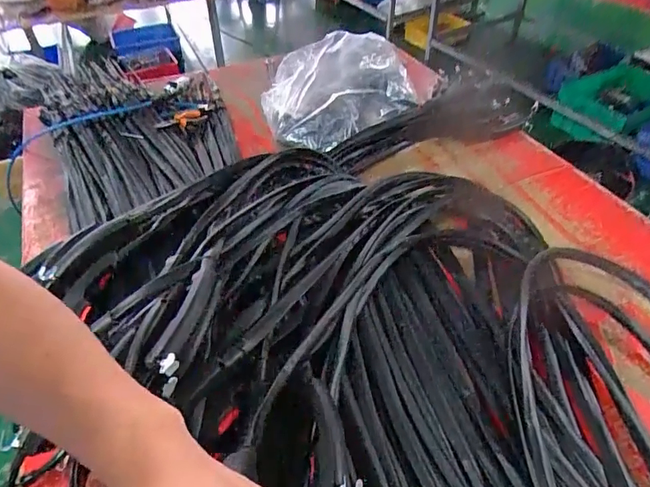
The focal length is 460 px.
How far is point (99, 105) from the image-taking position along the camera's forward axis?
1.249m

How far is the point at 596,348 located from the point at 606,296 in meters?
0.125

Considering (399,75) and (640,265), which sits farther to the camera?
(399,75)

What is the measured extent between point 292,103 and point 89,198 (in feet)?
1.759

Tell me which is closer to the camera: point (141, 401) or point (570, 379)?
point (141, 401)

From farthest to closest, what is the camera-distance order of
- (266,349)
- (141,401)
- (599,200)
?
(599,200) → (266,349) → (141,401)

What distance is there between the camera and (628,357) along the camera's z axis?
75.7 centimetres

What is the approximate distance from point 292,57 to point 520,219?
0.679 metres

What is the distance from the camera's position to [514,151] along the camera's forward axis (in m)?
1.197

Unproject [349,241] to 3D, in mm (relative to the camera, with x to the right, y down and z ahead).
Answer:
(43, -4, 835)

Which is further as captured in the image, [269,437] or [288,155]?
[288,155]

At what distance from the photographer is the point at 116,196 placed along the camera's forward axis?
102.8 centimetres

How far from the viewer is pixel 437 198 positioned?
0.968 meters

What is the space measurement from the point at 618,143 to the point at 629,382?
2049 millimetres

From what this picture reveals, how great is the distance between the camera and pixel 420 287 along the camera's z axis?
81.6 cm

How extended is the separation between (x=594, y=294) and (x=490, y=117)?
2.061 ft

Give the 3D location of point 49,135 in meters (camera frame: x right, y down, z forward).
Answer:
(-0.748, -0.293, 1.221)

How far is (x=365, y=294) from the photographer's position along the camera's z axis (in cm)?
79.0

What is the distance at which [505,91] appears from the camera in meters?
1.346

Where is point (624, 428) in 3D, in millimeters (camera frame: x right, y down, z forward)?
(424, 262, 663)

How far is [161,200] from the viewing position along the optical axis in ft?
2.997

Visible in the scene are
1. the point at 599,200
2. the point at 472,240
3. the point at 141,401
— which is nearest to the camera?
the point at 141,401

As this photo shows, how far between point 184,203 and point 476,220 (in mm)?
589
